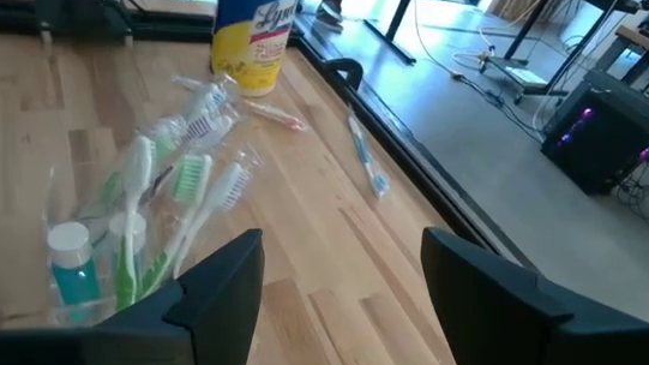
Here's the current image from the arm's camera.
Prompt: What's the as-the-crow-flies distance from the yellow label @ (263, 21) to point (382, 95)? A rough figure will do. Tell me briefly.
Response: Just about 228 centimeters.

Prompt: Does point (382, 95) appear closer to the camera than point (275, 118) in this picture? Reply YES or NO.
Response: NO

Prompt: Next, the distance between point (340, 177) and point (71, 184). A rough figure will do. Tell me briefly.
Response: 30 centimeters or so.

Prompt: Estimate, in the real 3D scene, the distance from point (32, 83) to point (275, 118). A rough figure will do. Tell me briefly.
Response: Looks like 30 centimeters.

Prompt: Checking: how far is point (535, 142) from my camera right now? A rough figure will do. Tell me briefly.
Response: Depth: 291 centimeters.

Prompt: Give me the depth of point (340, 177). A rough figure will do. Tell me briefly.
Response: The camera is 51 centimeters from point (340, 177).

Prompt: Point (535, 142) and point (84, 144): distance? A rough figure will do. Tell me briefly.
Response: Just about 311 centimeters.

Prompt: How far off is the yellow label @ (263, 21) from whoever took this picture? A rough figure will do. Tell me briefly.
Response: It's about 50 centimeters away.

